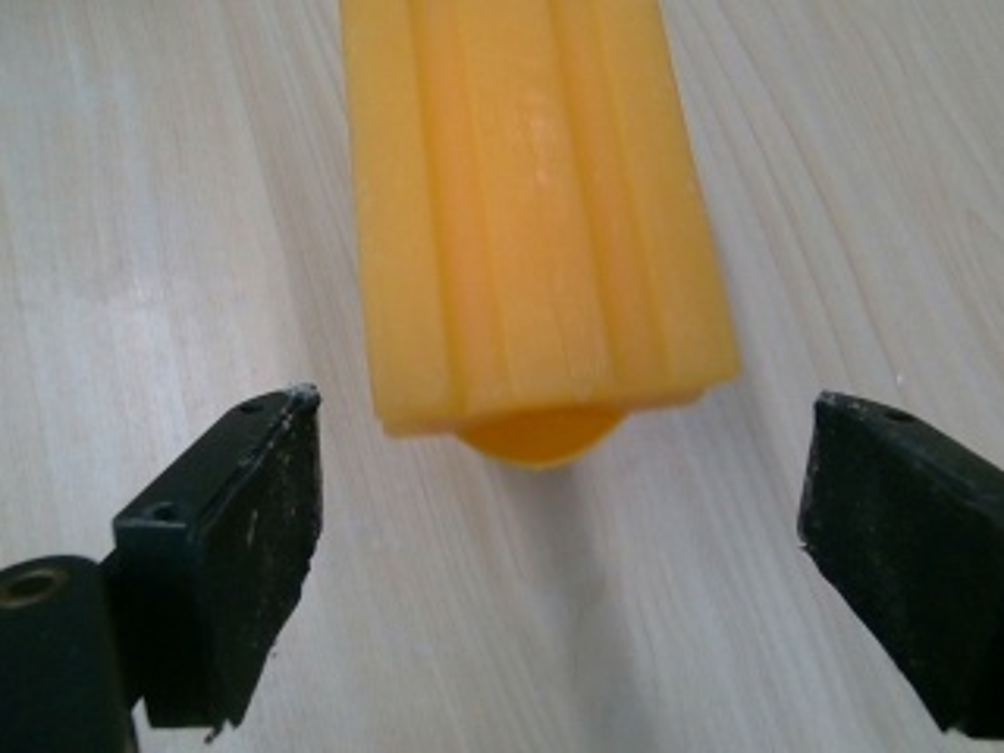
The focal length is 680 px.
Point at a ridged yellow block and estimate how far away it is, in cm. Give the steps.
Pixel: (544, 299)
Edges: (363, 239), (705, 214)
Size in pixels = sqrt((705 - 363)^2 + (239 - 214)^2) = 343 px
True size: about 7.0 cm
Distance from the camera = focal length * true size / size in pixels = 680 * 7.0 / 343 = 13.9 cm
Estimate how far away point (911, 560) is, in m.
0.075
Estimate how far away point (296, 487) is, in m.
0.088
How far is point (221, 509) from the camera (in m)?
0.068
